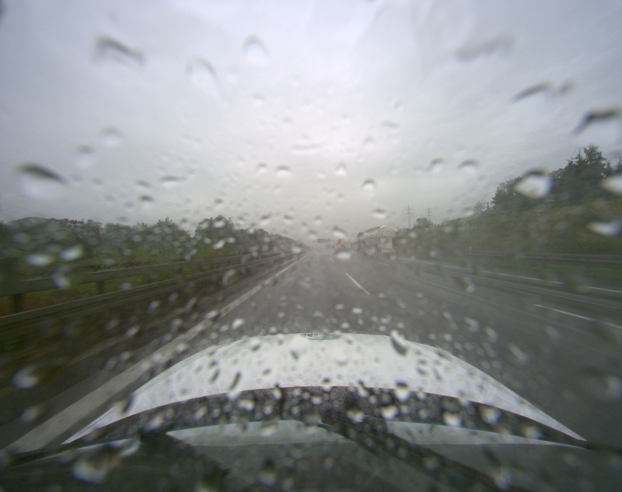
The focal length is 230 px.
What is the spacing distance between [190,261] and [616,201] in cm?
2558

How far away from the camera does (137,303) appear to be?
208 inches

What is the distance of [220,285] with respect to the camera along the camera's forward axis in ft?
29.4

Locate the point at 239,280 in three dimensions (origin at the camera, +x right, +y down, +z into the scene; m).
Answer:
(-3.66, 1.70, 11.23)

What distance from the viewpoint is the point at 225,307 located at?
5.96 meters

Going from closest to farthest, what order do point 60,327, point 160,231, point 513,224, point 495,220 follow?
1. point 60,327
2. point 513,224
3. point 495,220
4. point 160,231

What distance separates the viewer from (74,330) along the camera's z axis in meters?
3.97

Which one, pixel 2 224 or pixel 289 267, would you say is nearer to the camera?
pixel 289 267

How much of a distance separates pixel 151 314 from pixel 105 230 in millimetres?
41631

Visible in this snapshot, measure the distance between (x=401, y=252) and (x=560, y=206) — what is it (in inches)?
570

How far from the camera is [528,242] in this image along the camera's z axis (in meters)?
17.3

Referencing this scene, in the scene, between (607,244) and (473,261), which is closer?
(607,244)

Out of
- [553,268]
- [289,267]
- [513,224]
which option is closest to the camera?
[553,268]

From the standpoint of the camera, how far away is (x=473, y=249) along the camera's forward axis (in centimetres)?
2309

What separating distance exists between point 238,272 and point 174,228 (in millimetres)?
43433

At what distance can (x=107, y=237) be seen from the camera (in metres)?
35.1

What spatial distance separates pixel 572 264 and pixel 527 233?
10661mm

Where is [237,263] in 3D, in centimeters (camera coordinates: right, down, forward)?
(-416, 98, 1249)

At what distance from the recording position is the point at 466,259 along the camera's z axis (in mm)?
19130

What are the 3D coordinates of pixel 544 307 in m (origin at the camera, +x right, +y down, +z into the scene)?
(5.34, 1.45, 5.42)

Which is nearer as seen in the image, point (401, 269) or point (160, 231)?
point (401, 269)

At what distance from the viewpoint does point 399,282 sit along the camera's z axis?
82.5 ft

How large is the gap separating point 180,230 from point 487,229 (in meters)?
52.1
